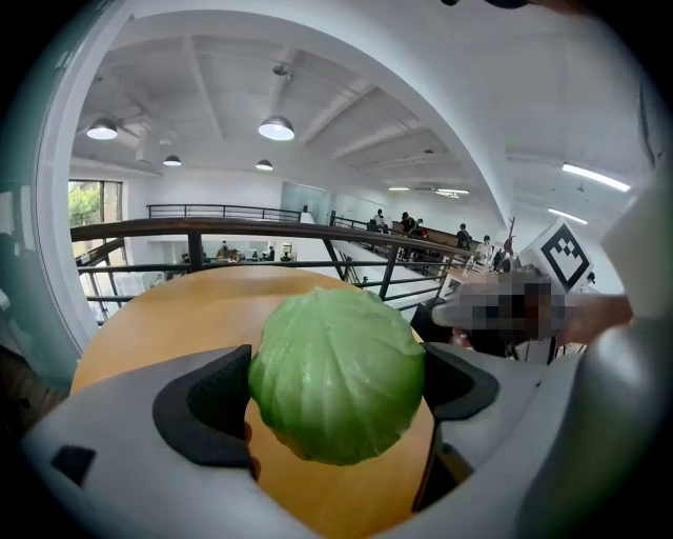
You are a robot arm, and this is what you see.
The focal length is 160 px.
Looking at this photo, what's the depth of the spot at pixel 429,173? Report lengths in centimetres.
503.5 cm
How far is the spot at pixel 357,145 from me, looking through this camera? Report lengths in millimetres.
4806 mm
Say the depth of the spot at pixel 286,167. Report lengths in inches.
219.2 in
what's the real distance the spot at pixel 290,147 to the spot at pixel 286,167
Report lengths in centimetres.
80.0 cm
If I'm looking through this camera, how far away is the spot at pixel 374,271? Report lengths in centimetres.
521.3 cm
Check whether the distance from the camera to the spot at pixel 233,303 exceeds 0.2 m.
yes
